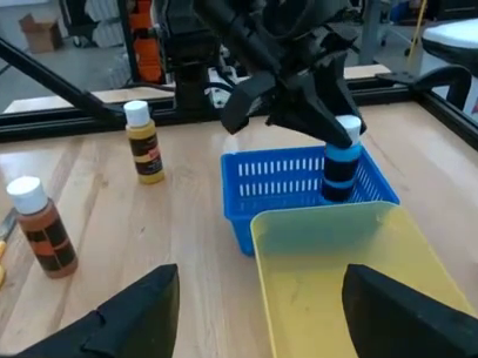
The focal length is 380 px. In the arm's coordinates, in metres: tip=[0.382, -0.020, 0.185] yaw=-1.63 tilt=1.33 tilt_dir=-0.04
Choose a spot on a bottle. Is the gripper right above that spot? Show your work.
Bottle: at (39, 221)
Going straight down, the gripper lands: below the picture
Offset right in the picture ≈ -0.177 m
Offset up in the picture ≈ 0.184 m
Picture right, in the arm's axes = (cos(yaw), sin(yaw)) = (cos(-1.63), sin(-1.63)) = (-0.059, -0.998)
Picture up, in the arm's axes = (-sin(yaw), cos(yaw)) = (0.998, -0.059)
Move = offset right · picture right + offset up · picture up = -0.177 · (-0.059, -0.998) + 0.184 · (0.998, -0.059) = (0.194, 0.166) m
Target = tip + move = (0.382, -0.020) + (0.194, 0.166) = (0.576, 0.146) m
Length of the move = √(0.194² + 0.166²) = 0.255 m
Lined up (within 0.02 m)? 0.255 ≥ 0.02, so no
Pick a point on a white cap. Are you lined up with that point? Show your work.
White cap: at (26, 193)
Going straight down, the gripper lands: below the picture
Offset right in the picture ≈ -0.178 m
Offset up in the picture ≈ 0.185 m
Picture right, in the arm's axes = (cos(yaw), sin(yaw)) = (cos(-1.63), sin(-1.63)) = (-0.059, -0.998)
Picture up, in the arm's axes = (-sin(yaw), cos(yaw)) = (0.998, -0.059)
Move = offset right · picture right + offset up · picture up = -0.178 · (-0.059, -0.998) + 0.185 · (0.998, -0.059) = (0.195, 0.167) m
Target = tip + move = (0.382, -0.020) + (0.195, 0.167) = (0.577, 0.147) m
Length of the move = √(0.195² + 0.167²) = 0.257 m
Lined up (within 0.02 m)? 0.257 ≥ 0.02, so no
